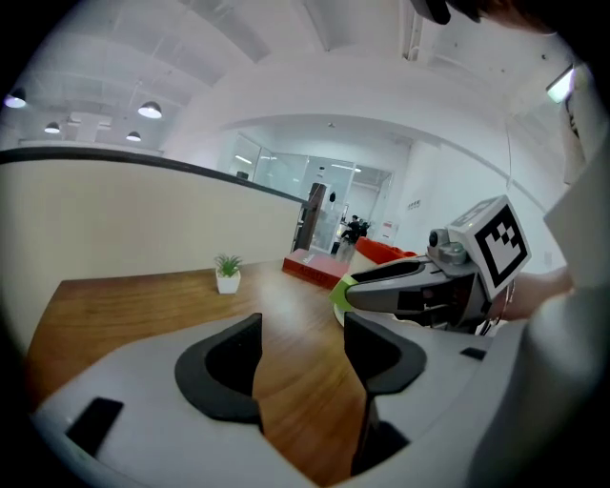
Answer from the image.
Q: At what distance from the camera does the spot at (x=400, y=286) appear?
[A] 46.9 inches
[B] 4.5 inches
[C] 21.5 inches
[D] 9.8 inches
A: [B]
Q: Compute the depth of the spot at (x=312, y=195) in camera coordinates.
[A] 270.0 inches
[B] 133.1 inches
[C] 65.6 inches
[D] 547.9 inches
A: [C]
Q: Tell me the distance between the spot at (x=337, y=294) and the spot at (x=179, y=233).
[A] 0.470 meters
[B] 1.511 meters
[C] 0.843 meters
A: [A]
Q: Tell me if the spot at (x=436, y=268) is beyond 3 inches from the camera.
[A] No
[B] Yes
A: [B]
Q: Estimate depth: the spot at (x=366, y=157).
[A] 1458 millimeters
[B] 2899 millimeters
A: [B]
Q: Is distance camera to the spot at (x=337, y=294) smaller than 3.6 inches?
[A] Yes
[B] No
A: [B]
